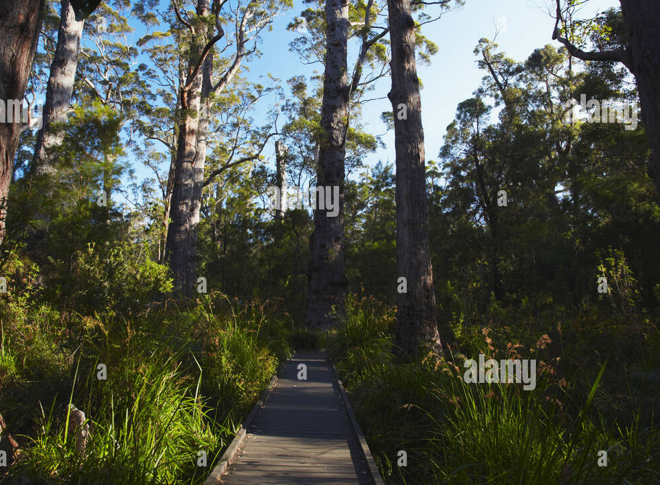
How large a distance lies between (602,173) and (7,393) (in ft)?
61.0

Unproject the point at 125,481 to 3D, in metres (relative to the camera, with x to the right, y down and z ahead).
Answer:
(-1.29, 1.50, 2.74)

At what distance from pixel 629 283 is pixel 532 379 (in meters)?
6.33

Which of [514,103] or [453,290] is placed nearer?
[453,290]

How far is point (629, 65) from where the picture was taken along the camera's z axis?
5104 mm

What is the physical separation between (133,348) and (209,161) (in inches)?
1000

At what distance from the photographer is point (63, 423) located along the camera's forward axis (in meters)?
3.60

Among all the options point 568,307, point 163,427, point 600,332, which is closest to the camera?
point 163,427

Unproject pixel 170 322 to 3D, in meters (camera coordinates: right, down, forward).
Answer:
(-2.11, 1.05, 5.73)

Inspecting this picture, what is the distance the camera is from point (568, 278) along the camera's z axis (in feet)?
56.1

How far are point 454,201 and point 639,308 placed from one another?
8403mm

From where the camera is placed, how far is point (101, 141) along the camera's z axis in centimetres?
961

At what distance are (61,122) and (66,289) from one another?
6.61 metres

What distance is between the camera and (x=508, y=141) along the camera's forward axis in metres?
18.6

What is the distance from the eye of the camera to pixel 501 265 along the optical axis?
54.9 feet

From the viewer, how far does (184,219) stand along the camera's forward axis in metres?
14.1

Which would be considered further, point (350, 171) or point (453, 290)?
point (350, 171)

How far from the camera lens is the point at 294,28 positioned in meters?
21.0

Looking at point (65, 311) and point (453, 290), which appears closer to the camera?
point (65, 311)

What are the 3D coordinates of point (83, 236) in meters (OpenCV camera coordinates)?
(-3.88, -0.10, 6.69)

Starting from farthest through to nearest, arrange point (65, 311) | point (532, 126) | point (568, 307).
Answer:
point (532, 126), point (568, 307), point (65, 311)

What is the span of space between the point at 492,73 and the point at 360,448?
2622 cm

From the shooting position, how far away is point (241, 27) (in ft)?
69.7
